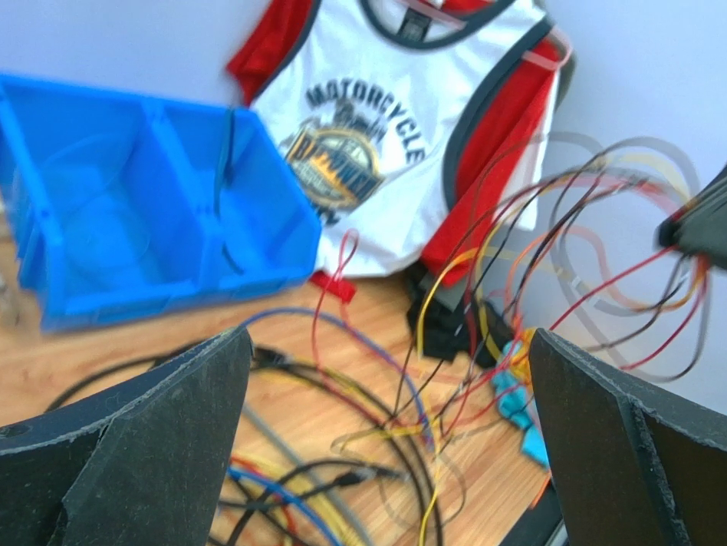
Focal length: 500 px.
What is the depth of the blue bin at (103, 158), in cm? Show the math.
Actual size ≈ 25.0 cm
Edge pixels: (132, 95), (172, 310)
Size in the image = √((172 - 132)² + (310 - 95)²) = 219 px
Distance from the camera = focal length · actual size / size in the image = 500 · 25.0 / 219 = 57.1 cm
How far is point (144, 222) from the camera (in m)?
0.59
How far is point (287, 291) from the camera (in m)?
0.68
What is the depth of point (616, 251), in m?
0.72
